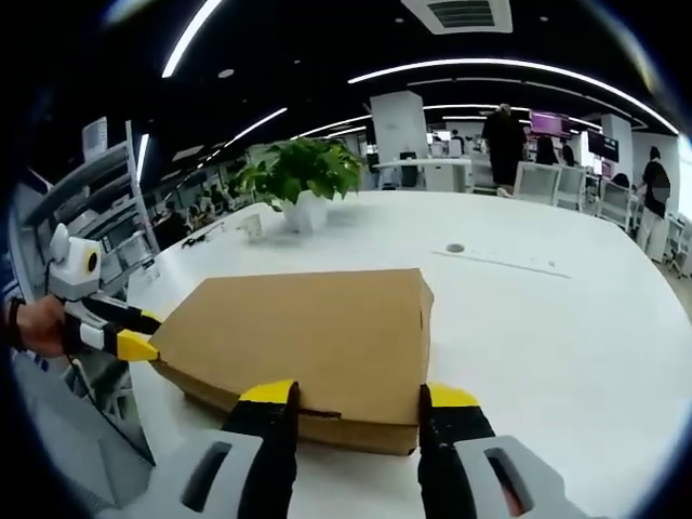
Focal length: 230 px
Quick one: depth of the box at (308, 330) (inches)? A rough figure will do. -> Approx. 6in
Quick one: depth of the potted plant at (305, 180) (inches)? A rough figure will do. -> Approx. 22in
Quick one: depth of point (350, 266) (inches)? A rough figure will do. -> Approx. 17in
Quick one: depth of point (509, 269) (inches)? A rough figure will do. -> Approx. 14in
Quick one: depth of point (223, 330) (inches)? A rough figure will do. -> Approx. 6in
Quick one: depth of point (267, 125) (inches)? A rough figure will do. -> Approx. 186in
